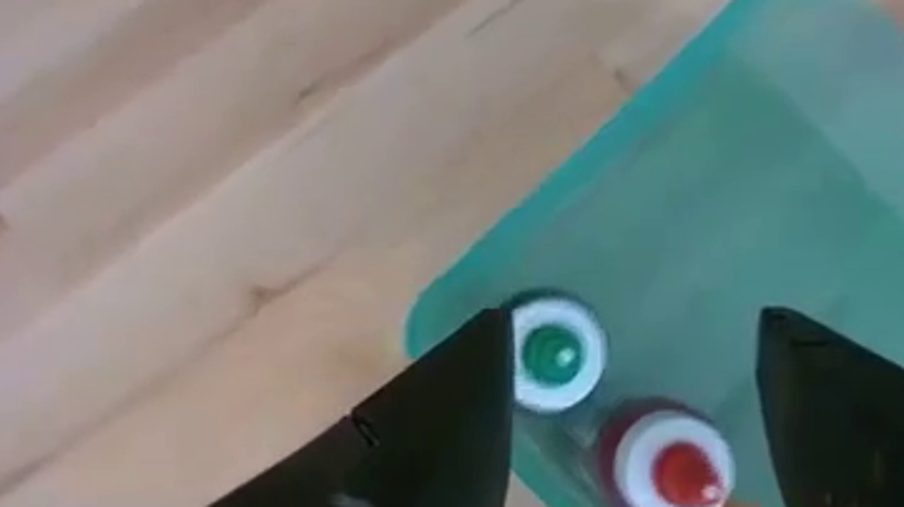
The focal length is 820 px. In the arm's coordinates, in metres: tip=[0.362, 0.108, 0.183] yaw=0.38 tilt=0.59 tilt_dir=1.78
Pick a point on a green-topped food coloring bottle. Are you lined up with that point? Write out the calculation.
Green-topped food coloring bottle: pixel (553, 352)
Where the gripper would land: (575, 374)
Error right in the image ≈ -0.005 m
Error up in the image ≈ 0.005 m
Image right, in the arm's axes = (cos(yaw), sin(yaw)) = (cos(0.38), sin(0.38)) = (0.929, 0.371)
Image up, in the arm's axes = (-sin(yaw), cos(yaw)) = (-0.371, 0.929)
Move = error right × image right + error up × image up = -0.005 × (0.929, 0.371) + 0.005 × (-0.371, 0.929) = (-0.007, 0.003) m
Target = tip + move = (0.362, 0.108) + (-0.007, 0.003) = (0.355, 0.111) m
Length of the move = √((-0.007)² + 0.003²) = 0.008 m
Lined up (within 0.02 m)? 0.008 < 0.02, so yes
